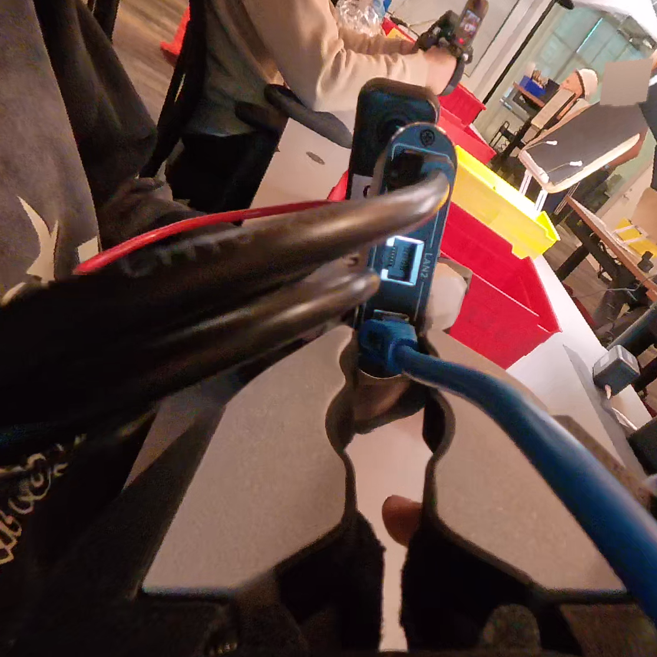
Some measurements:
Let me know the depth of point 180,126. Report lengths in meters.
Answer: Roughly 1.115 m.
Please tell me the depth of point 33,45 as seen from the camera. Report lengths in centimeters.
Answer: Roughly 25.6 cm.
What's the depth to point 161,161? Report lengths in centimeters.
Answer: Roughly 118.6 cm.
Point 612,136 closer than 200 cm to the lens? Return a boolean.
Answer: True
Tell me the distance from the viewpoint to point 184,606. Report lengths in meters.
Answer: Roughly 0.062 m.
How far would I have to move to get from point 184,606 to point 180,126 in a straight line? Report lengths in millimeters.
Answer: Roughly 1185 mm.
